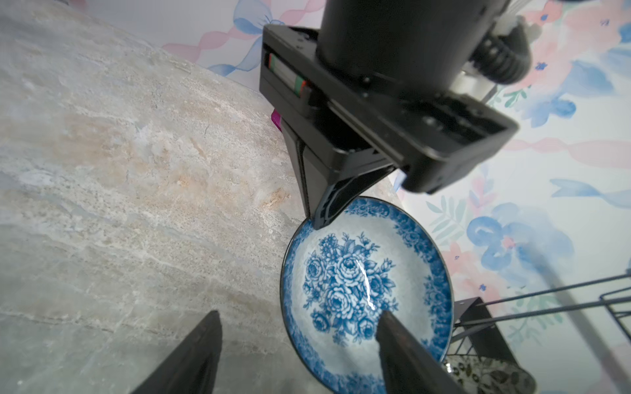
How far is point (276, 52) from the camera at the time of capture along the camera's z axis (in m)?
0.100

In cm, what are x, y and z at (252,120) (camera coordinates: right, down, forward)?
(-7.5, -11.0, 33.8)

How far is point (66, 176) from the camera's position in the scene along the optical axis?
6.50 inches

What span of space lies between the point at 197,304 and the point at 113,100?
200 millimetres

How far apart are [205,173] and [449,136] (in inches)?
9.03

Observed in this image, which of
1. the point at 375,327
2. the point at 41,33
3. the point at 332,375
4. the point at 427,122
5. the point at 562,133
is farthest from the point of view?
the point at 562,133

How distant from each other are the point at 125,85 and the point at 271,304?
260 millimetres

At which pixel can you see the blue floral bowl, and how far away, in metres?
[367, 290], 0.171 metres

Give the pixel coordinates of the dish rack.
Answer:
(546, 303)

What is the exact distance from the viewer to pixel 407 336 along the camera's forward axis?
81 mm

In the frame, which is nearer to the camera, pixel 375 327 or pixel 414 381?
pixel 414 381

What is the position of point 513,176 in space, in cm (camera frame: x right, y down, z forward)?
(43.0, -3.9, 44.7)

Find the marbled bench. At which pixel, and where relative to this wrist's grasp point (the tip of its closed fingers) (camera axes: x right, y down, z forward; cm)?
(119, 170), offset (-15.6, -7.2, 9.4)

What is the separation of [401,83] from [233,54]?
39.9cm

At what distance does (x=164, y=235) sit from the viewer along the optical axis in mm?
187

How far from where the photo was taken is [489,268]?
1.511ft

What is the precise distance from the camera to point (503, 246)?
1.472 ft

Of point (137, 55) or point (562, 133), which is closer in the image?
point (137, 55)

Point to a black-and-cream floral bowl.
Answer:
(488, 378)

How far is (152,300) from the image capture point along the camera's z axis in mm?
162

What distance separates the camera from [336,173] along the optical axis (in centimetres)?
9.1
